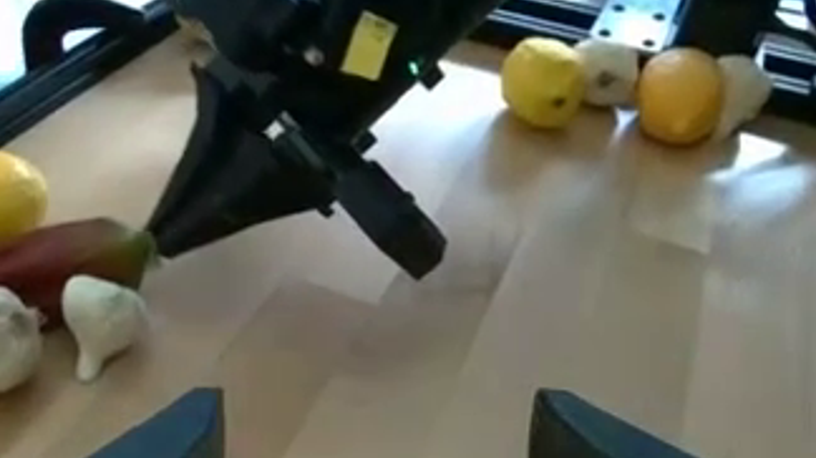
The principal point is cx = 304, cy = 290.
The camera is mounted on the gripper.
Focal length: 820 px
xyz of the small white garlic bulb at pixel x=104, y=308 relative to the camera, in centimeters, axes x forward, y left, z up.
[33.2, 8.1, -0.8]
